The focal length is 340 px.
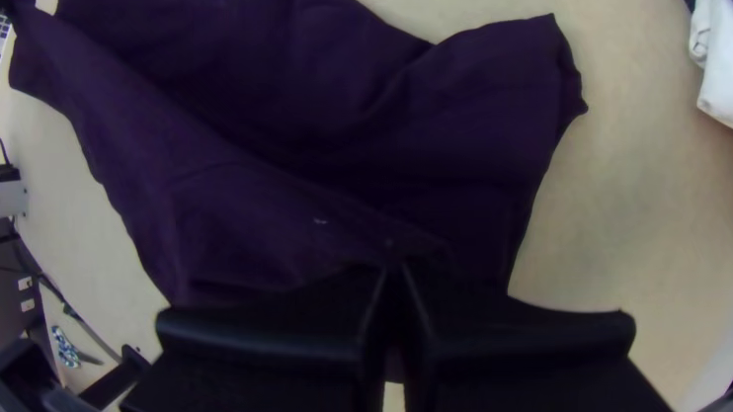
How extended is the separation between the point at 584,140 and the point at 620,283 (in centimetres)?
12.1

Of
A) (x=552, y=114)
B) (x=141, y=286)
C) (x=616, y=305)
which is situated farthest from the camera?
(x=141, y=286)

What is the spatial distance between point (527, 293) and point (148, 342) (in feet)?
1.218

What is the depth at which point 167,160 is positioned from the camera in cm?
19.5

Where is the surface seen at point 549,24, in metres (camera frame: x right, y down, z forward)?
(0.106, -0.105, 0.156)

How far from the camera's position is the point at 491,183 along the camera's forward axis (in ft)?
0.623

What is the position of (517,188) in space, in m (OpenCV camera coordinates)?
(0.089, -0.009, 0.188)

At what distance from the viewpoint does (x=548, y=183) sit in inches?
8.23

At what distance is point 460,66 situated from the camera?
6.69 inches

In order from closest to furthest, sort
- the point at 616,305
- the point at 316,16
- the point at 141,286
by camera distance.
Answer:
the point at 316,16, the point at 616,305, the point at 141,286

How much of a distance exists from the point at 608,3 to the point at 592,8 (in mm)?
19

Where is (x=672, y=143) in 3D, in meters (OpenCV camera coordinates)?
(0.243, -0.043, 0.186)

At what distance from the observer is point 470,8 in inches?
7.80

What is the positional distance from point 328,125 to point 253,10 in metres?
0.100

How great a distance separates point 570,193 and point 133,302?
41.3 cm

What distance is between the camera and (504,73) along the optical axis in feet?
0.543

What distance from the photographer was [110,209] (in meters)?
0.272

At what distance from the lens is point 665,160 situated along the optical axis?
0.621 ft

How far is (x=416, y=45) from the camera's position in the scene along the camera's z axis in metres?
0.186

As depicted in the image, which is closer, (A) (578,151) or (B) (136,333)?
(A) (578,151)

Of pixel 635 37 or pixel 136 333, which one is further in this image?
pixel 136 333

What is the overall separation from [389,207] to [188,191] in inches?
5.05

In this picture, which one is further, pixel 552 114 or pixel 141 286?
pixel 141 286
